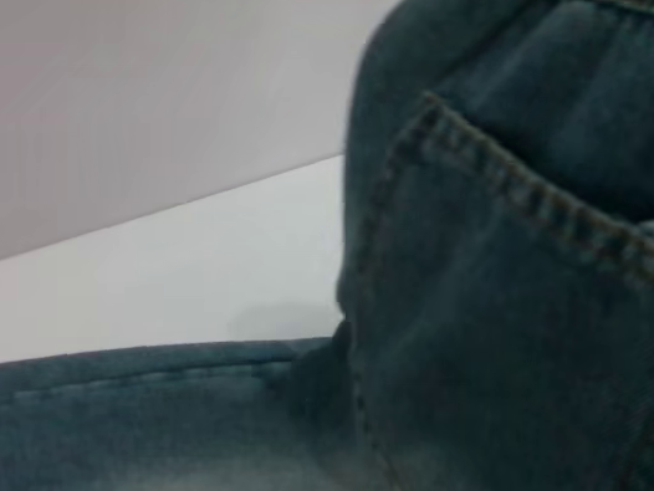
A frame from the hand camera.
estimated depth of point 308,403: 298 millimeters.
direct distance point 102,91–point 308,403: 178 millimeters.
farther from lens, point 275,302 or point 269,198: Point 269,198.
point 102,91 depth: 357 millimeters.
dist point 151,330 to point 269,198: 148 millimeters.
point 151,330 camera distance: 331 millimeters.
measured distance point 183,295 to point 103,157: 83 millimeters.
